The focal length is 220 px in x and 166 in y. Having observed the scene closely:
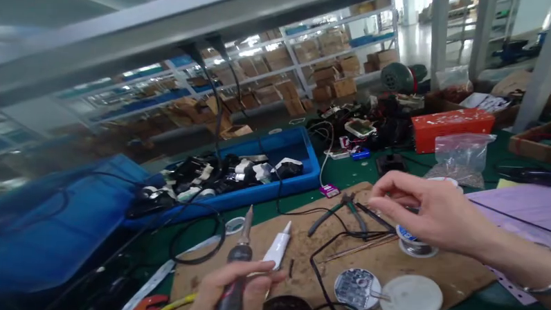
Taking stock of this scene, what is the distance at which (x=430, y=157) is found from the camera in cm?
49.4

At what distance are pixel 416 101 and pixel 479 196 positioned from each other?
499mm

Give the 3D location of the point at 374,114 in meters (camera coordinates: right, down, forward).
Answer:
(0.310, -0.169, 0.650)

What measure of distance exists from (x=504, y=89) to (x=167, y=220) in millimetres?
958

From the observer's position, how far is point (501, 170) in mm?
343

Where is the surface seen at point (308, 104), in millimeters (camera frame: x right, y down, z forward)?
(601, -1169, 3926)

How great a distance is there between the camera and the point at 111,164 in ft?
2.331

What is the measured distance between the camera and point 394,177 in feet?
0.584

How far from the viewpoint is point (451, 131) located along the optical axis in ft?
1.448

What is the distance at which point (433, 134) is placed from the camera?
1.518ft

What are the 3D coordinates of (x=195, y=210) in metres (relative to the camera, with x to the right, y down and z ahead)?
(-0.194, 0.185, 0.580)

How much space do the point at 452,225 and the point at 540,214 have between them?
0.310 m

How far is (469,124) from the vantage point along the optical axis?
42.5 cm

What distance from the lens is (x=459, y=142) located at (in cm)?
43.0

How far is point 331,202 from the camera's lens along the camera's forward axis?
0.455m

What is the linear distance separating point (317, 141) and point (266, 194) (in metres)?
0.352

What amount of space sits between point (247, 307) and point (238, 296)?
0.048ft
